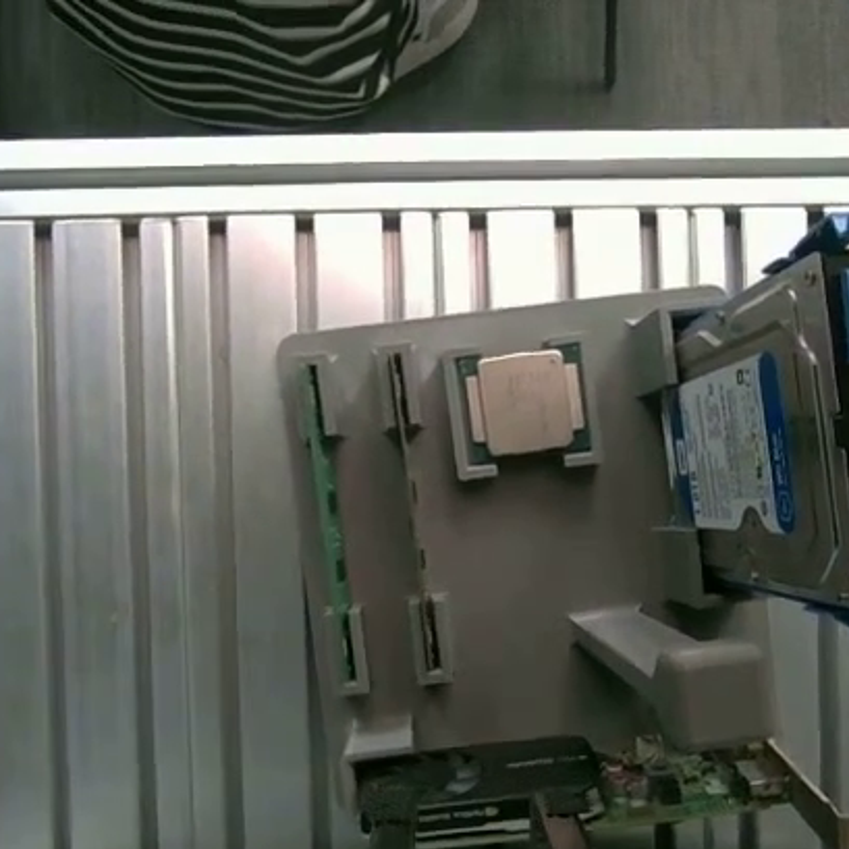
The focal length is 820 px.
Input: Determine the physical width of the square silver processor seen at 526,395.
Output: It's about 49mm across.
